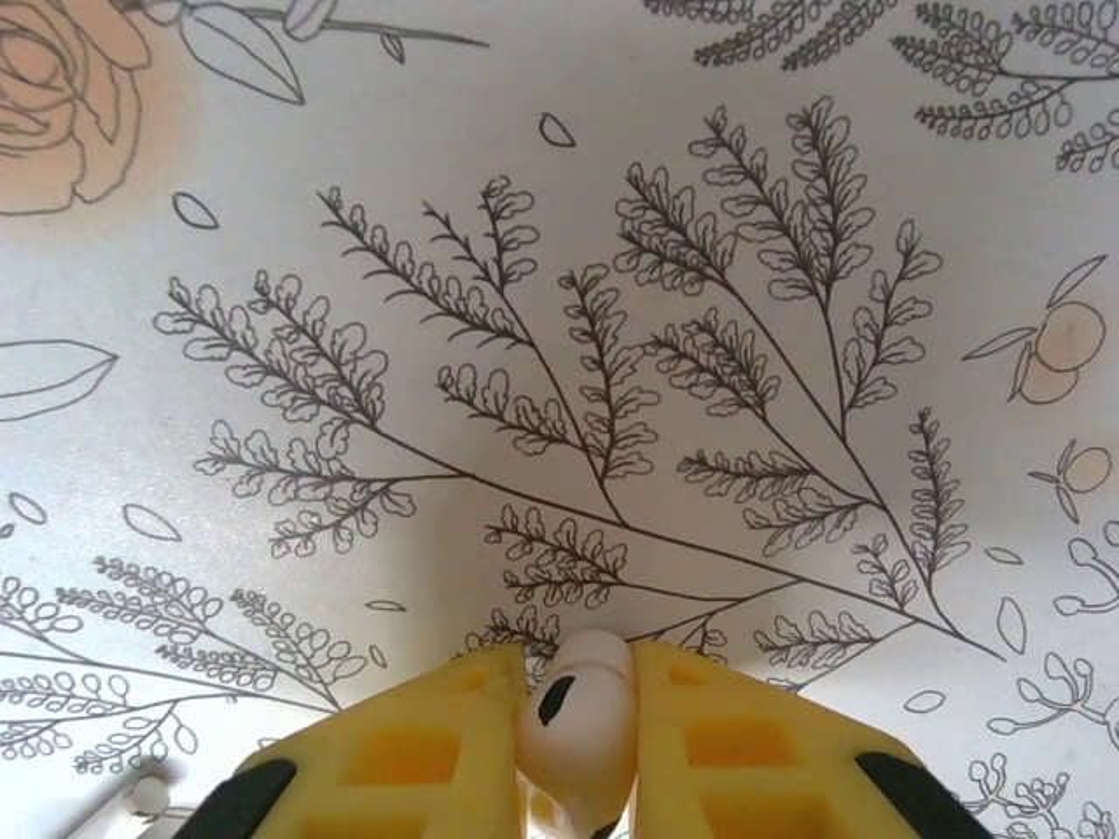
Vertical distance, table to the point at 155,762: 0.0 centimeters.
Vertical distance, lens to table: 7.6 centimeters.
